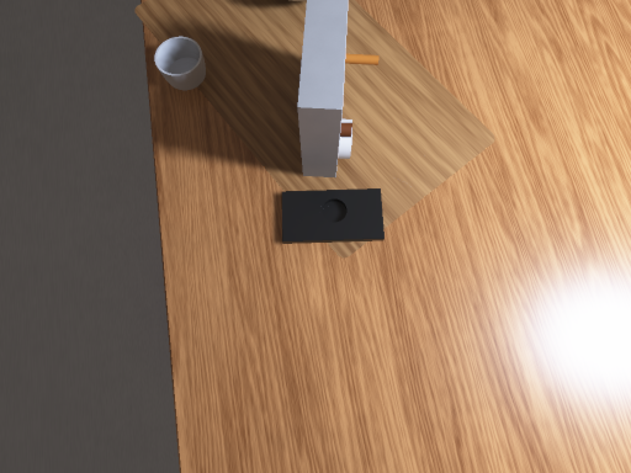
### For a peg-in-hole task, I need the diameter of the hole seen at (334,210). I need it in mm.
25

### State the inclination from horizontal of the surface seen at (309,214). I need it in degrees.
0

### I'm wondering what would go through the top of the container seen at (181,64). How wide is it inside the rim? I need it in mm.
45

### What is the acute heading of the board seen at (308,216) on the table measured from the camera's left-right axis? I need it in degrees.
2

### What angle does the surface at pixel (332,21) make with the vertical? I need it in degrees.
90

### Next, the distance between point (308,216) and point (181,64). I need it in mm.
232

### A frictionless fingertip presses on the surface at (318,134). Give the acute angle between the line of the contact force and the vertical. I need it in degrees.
90

